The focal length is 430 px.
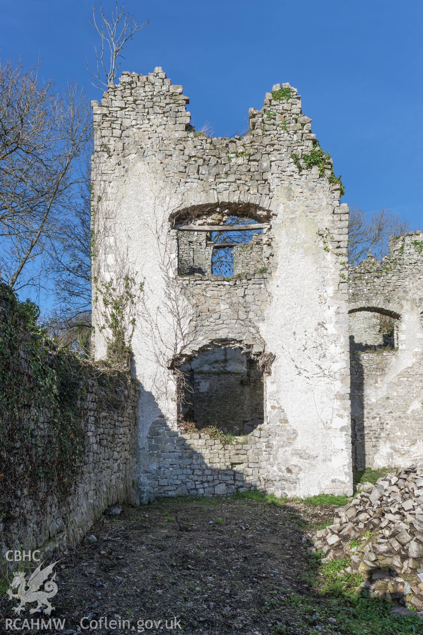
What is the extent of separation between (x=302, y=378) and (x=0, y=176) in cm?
758

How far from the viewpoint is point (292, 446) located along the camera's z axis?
27.2ft

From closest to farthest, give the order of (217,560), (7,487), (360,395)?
(7,487)
(217,560)
(360,395)

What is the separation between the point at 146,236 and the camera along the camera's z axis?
863 centimetres

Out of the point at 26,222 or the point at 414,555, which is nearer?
the point at 414,555

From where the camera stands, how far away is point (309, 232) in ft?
28.8

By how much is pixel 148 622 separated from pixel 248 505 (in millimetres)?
4347

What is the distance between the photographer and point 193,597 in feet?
13.3

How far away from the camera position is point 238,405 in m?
13.6

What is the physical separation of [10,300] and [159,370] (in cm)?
483

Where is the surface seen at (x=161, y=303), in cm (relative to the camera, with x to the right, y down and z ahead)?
(-99, -28, 852)

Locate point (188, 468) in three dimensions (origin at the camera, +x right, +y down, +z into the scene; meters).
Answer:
(-0.43, 2.85, 8.15)

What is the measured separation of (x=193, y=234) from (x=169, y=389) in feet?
20.2

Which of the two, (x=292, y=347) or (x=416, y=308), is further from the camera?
(x=416, y=308)

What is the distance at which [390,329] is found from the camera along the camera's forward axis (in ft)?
48.2

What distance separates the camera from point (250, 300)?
28.2 feet

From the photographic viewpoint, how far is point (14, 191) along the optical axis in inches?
374

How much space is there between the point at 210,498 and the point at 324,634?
445 cm

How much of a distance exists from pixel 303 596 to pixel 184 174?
289 inches

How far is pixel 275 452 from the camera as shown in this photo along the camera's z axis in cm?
827

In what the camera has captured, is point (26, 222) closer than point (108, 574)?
No

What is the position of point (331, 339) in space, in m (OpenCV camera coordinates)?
(2.36, 0.43, 8.53)

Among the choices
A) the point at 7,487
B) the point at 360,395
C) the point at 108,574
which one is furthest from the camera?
the point at 360,395
